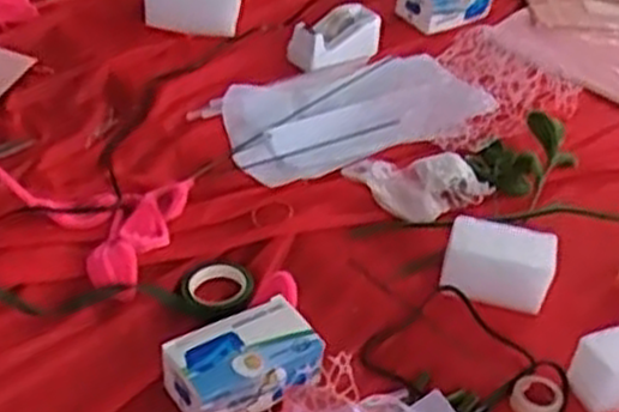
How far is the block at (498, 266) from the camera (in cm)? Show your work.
Endpoints: (444, 252), (555, 278)
Real size ≈ 9.4 cm
Apparent size = √((555 - 444)² + (278 - 252)²) = 114 px
Focal length ≈ 910 px
Distance from the camera = focal length × real size / apparent size = 910 × 9.4 / 114 = 75.0 cm
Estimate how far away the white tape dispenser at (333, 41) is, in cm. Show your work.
Endpoints: (287, 45), (381, 28)
Real size ≈ 10.5 cm
Apparent size = √((381 - 287)² + (45 - 28)²) = 96 px
Distance from the camera = focal length × real size / apparent size = 910 × 10.5 / 96 = 99.5 cm
